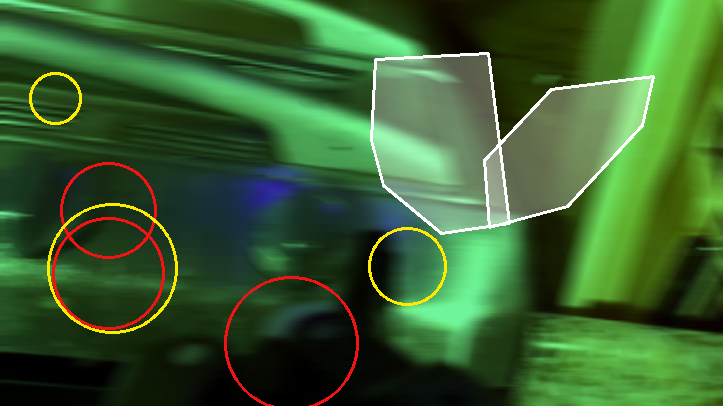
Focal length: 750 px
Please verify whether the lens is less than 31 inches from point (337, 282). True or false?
True
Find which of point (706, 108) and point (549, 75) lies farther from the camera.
Point (549, 75)
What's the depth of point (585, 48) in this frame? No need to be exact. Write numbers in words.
Forty-nine inches
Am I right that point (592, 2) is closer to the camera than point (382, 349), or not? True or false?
False
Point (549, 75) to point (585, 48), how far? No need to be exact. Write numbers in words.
Three inches
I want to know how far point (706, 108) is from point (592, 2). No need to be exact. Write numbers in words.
Thirty-one inches
